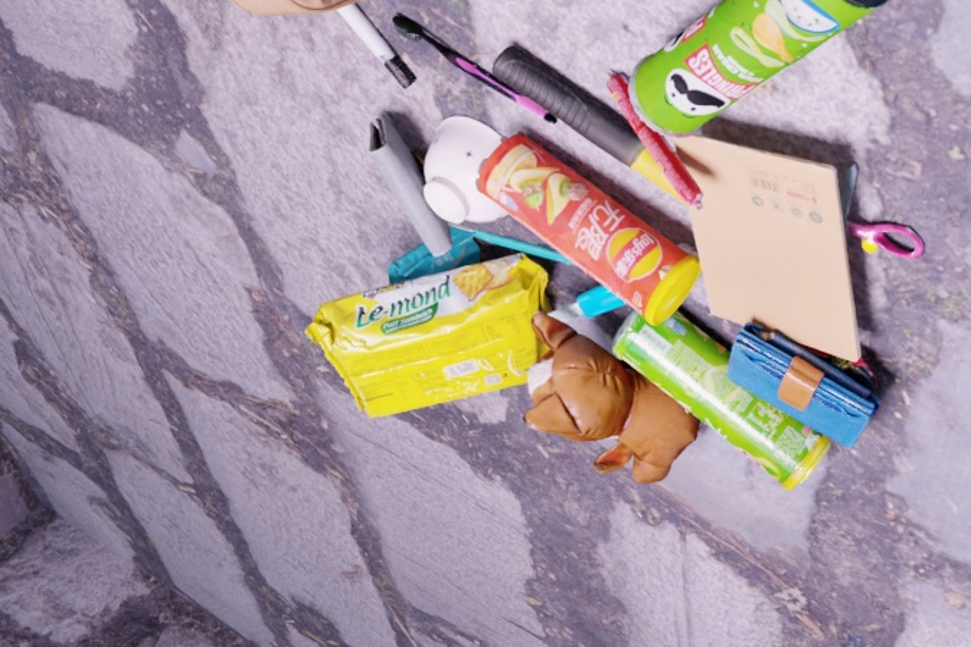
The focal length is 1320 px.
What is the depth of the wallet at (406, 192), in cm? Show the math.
Edges: (373, 120), (445, 252)
Actual size ≈ 15.1 cm
Size in pixels = √((445 - 373)² + (252 - 120)²) = 150 px
Distance from the camera = focal length · actual size / size in pixels = 1320 · 15.1 / 150 = 132.9 cm
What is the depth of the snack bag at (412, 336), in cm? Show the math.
Edges: (306, 334), (548, 277)
Actual size ≈ 25.6 cm
Size in pixels = √((548 - 306)² + (334 - 277)²) = 249 px
Distance from the camera = focal length · actual size / size in pixels = 1320 · 25.6 / 249 = 135.7 cm
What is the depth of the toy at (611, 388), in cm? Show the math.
Edges: (532, 323), (697, 434)
Actual size ≈ 19.5 cm
Size in pixels = √((697 - 532)² + (434 - 323)²) = 199 px
Distance from the camera = focal length · actual size / size in pixels = 1320 · 19.5 / 199 = 129.3 cm
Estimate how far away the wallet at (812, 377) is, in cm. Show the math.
Edges: (733, 344), (871, 419)
Actual size ≈ 13.6 cm
Size in pixels = √((871 - 733)² + (419 - 344)²) = 157 px
Distance from the camera = focal length · actual size / size in pixels = 1320 · 13.6 / 157 = 114.3 cm
